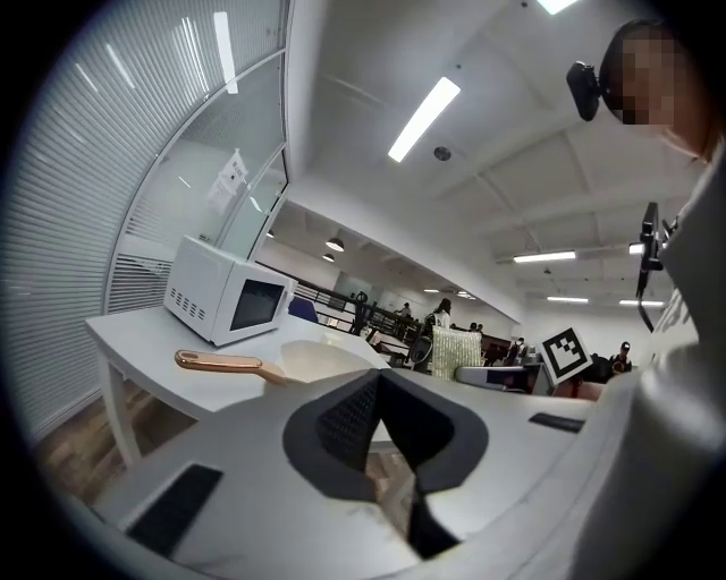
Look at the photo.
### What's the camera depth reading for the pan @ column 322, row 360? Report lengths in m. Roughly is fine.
Around 0.5 m

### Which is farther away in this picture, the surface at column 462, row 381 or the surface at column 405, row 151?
The surface at column 405, row 151

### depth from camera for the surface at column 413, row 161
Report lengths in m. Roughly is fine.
Around 2.5 m

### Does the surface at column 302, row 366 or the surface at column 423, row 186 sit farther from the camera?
The surface at column 423, row 186

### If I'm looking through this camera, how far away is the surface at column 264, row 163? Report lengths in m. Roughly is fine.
Around 1.4 m

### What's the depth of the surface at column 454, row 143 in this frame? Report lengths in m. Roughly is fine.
Around 1.9 m

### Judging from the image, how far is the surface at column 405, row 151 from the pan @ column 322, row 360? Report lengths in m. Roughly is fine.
Around 2.3 m

